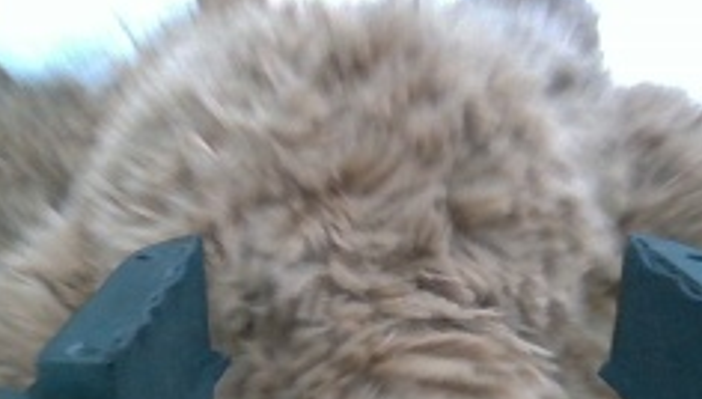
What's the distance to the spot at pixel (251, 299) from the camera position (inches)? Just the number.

5

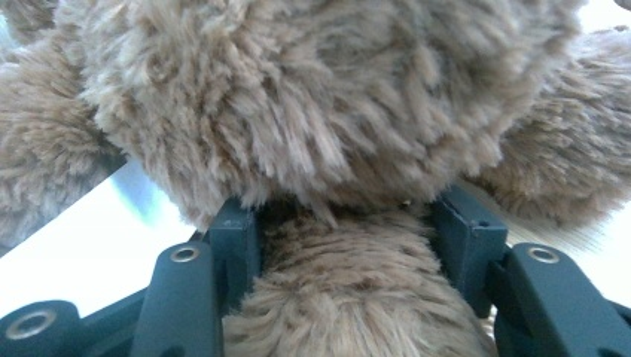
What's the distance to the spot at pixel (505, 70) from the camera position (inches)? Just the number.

3

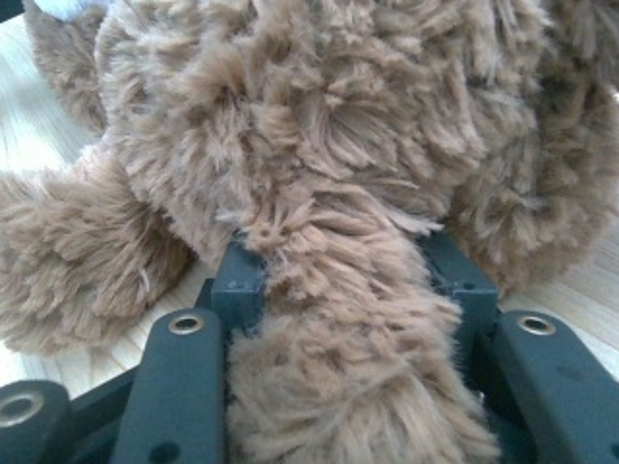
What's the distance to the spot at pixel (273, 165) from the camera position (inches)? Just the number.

3

